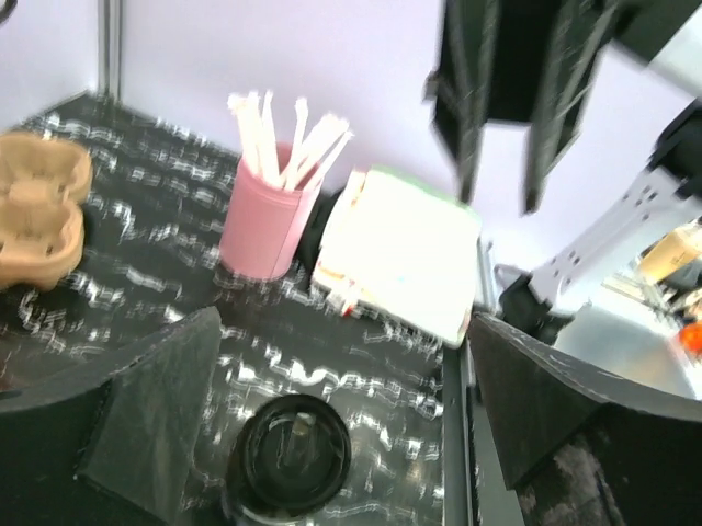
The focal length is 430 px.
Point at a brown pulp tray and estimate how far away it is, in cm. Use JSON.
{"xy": [45, 174], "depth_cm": 53.4}
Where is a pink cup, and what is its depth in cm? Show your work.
Location: (267, 216)
Opposite edges: (227, 213), (301, 236)
Apparent size = sqrt((301 - 227)^2 + (236 - 213)^2) = 77 px
True size: about 9.9 cm
Depth = focal length * true size / apparent size = 430 * 9.9 / 77 = 55.3 cm
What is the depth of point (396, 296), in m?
0.64
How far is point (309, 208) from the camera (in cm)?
55.2
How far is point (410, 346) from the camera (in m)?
0.62
